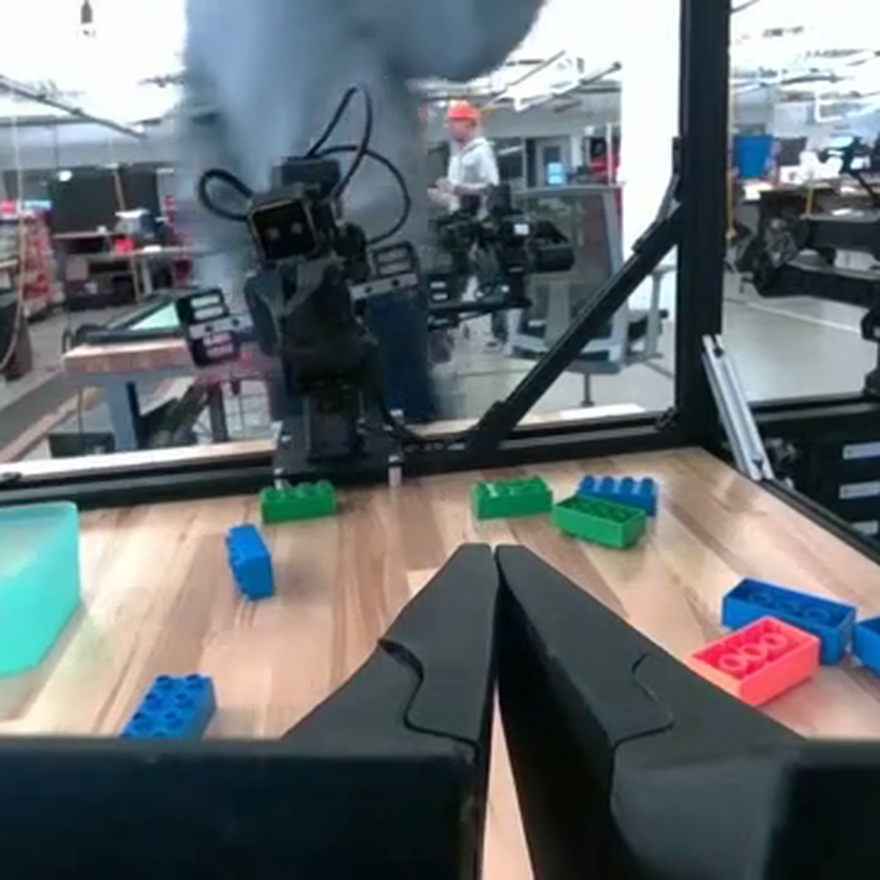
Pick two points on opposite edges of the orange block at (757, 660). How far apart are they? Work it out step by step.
Actual span ≈ 3.6 cm
Edges: (741, 628), (775, 696)
Span in pixels = √((775 - 741)² + (696 - 628)²) = 76 px
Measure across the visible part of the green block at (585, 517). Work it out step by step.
Actual span ≈ 6.9 cm
Edges: (553, 510), (643, 532)
Span in pixels = √((643 - 553)² + (532 - 510)²) = 93 px
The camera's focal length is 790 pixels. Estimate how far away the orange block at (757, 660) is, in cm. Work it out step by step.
Depth = focal length × actual span / span in pixels = 790 × 3.6 / 76 = 37.4 cm
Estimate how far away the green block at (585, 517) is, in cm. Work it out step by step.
Depth = focal length × actual span / span in pixels = 790 × 6.9 / 93 = 58.6 cm
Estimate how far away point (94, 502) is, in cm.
72.9
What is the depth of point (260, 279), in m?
0.586
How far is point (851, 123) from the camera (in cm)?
428.6
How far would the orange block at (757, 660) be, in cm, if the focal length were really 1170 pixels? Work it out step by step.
Depth = focal length × actual span / span in pixels = 1170 × 3.6 / 76 = 55.4 cm
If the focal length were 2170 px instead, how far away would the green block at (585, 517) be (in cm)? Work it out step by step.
Depth = focal length × actual span / span in pixels = 2170 × 6.9 / 93 = 161.0 cm
